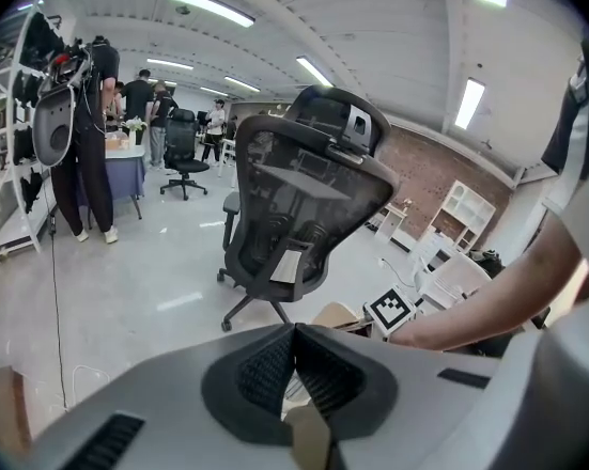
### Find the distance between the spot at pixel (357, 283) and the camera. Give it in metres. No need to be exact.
It's 1.69 metres away.

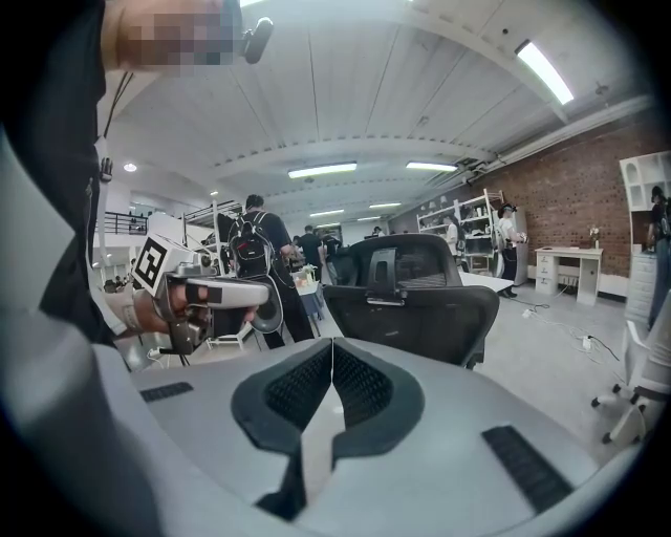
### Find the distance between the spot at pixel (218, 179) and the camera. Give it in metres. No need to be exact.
It's 2.42 metres away.

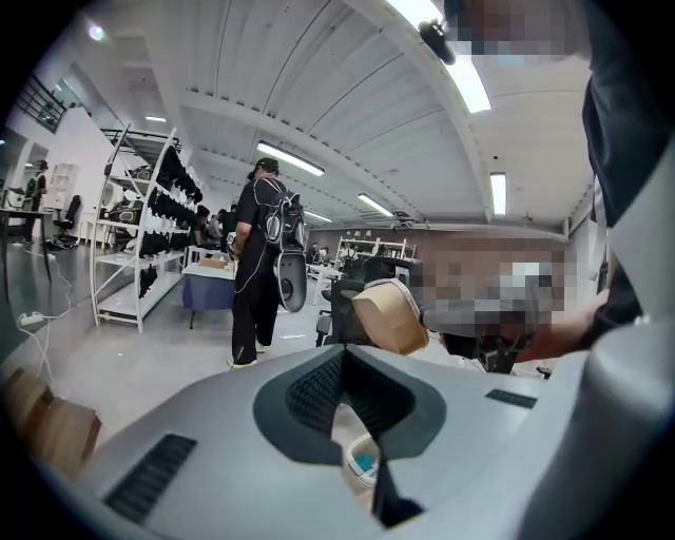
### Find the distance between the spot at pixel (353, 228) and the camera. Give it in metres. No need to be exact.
It's 5.25 metres away.

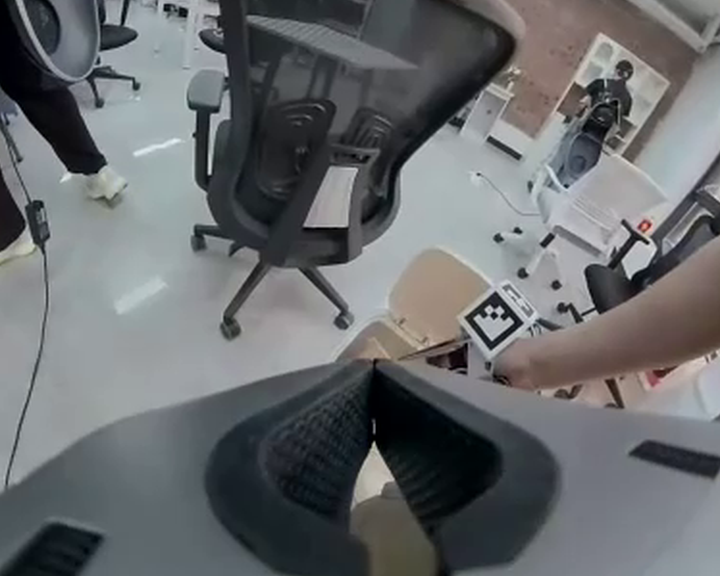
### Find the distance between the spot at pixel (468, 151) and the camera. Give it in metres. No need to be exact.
It's 2.82 metres away.

